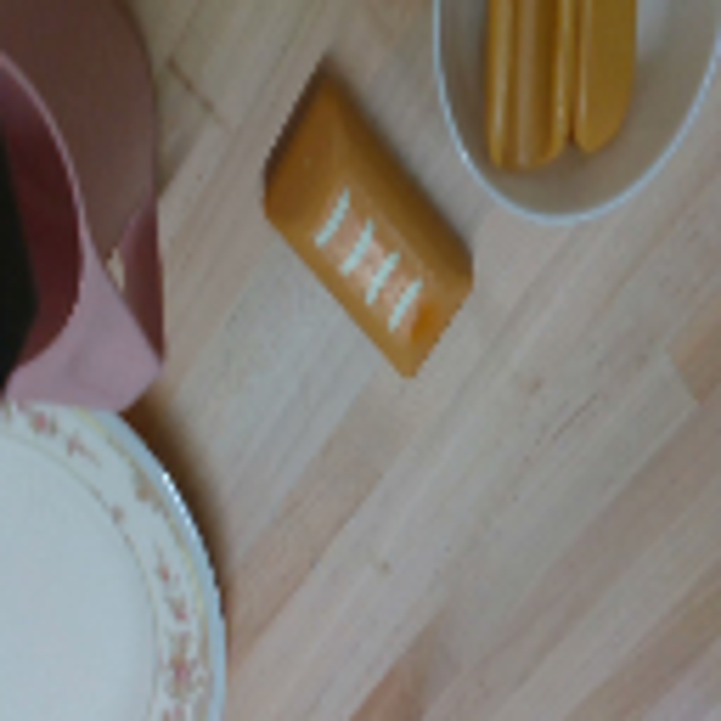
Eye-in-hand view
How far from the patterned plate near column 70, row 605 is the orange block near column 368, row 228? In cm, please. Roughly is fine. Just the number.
22
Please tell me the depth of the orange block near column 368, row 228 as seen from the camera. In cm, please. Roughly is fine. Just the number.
29
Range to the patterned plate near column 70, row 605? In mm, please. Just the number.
365
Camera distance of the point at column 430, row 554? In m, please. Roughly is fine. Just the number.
0.37
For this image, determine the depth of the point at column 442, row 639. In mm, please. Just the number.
384
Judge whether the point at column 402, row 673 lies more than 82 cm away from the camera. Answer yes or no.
No
